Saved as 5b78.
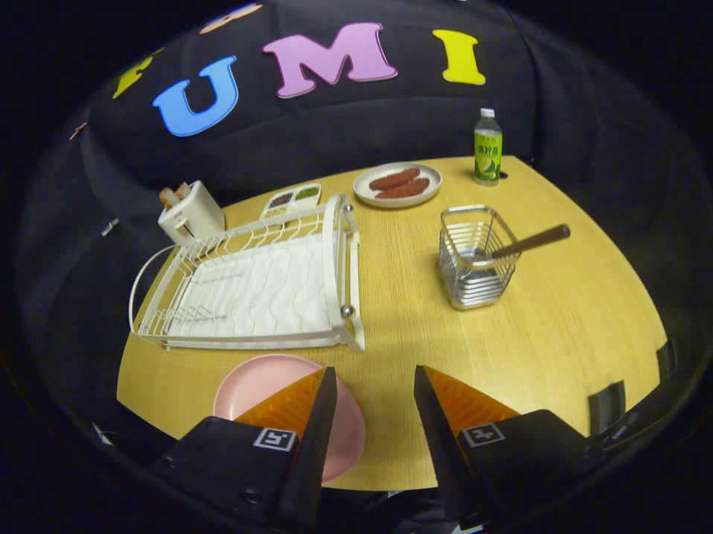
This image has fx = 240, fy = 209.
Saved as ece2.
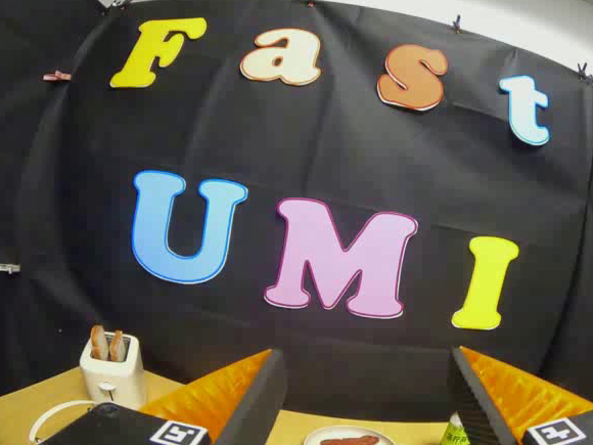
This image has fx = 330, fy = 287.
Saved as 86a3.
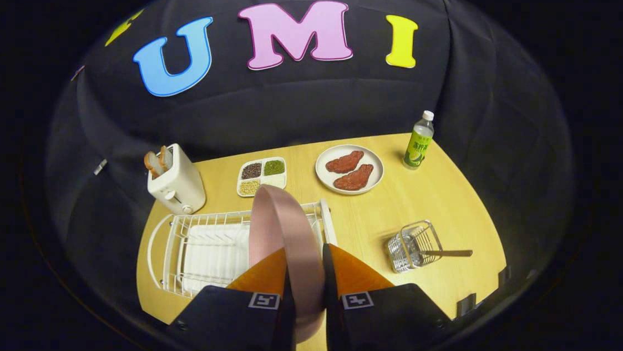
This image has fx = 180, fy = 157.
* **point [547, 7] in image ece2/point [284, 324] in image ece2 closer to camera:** Point [284, 324] in image ece2.
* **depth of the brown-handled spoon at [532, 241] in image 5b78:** 16.6 cm.
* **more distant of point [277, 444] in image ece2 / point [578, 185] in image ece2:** Point [578, 185] in image ece2.
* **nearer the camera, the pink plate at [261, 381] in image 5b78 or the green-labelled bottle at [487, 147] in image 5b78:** The pink plate.
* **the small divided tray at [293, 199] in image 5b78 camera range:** 57.1 cm.
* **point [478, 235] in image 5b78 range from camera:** 30.3 cm.
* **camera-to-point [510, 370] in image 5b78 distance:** 20.0 cm.
